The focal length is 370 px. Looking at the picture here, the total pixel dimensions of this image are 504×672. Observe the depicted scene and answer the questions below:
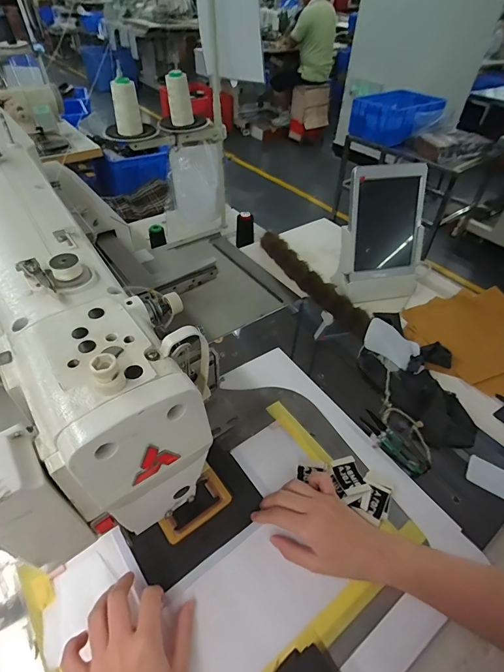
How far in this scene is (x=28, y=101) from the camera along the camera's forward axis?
157.3 cm

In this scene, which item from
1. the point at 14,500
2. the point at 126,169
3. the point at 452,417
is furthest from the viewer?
the point at 126,169

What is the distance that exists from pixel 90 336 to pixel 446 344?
662 millimetres

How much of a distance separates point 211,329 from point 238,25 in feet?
2.225

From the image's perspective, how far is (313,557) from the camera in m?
0.378

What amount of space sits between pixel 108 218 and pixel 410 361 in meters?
0.644

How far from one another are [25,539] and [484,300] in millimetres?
845

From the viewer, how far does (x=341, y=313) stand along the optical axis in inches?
27.58

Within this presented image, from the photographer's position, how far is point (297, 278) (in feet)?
2.532

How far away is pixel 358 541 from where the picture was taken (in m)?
0.379

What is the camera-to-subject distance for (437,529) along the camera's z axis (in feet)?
1.445

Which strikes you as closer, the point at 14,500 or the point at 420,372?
the point at 14,500

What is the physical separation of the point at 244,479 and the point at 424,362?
0.374 meters

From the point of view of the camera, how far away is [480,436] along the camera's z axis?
1.732 ft

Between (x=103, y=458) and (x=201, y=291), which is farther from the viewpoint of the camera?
(x=201, y=291)

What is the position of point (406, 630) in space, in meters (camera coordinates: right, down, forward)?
(0.157, 0.300, 0.373)

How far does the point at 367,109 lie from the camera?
2226mm

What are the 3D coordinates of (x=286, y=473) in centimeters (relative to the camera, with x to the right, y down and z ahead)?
(4.4, 17.6, 46.8)

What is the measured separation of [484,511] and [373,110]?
2.393 meters

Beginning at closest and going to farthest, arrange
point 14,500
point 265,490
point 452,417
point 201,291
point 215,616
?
point 14,500
point 215,616
point 265,490
point 452,417
point 201,291

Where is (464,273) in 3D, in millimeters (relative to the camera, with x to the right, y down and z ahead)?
(1468, -431, 2527)

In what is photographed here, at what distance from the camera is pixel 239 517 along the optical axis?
43.7cm

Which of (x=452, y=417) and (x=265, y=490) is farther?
(x=452, y=417)
